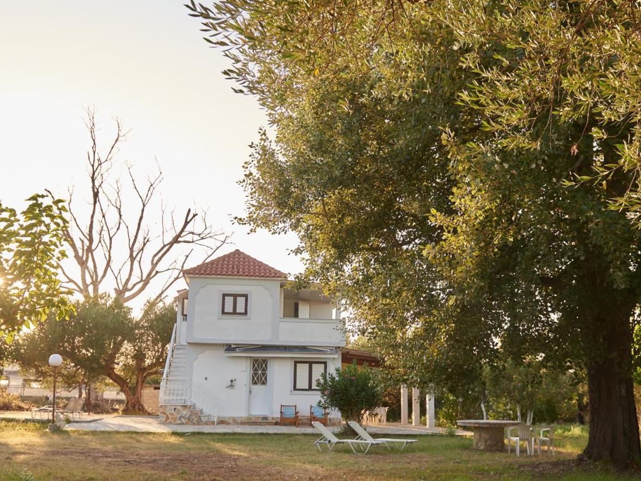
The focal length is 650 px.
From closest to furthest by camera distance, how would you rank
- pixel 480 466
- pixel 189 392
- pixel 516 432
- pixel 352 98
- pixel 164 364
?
pixel 352 98 < pixel 480 466 < pixel 516 432 < pixel 189 392 < pixel 164 364

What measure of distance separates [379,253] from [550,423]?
20440 millimetres

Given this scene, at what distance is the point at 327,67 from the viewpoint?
5.09m

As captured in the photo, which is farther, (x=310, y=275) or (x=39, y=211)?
(x=310, y=275)

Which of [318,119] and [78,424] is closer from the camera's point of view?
[318,119]

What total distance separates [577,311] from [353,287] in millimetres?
3953

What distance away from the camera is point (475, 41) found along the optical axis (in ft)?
17.7

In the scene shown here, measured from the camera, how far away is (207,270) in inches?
1112

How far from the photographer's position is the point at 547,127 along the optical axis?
542 centimetres

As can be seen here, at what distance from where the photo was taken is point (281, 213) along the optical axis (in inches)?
533

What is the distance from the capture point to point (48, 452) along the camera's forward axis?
1379 centimetres

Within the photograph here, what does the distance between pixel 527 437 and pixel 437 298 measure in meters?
8.50

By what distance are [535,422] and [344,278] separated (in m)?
19.9

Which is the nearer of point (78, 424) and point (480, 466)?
point (480, 466)

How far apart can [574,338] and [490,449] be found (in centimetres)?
749

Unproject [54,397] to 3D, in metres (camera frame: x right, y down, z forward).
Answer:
(-7.85, 4.63, 19.32)

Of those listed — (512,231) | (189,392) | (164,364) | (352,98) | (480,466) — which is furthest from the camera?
(164,364)

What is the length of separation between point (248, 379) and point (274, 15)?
24.8 m

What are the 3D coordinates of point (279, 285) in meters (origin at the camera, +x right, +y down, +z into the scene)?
(-1.77, 1.96, 28.55)

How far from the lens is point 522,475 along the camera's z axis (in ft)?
38.6

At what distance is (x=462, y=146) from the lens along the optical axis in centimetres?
836

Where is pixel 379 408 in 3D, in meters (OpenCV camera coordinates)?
(2.63, 7.42, 28.70)

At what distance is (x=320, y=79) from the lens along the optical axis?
21.2 feet
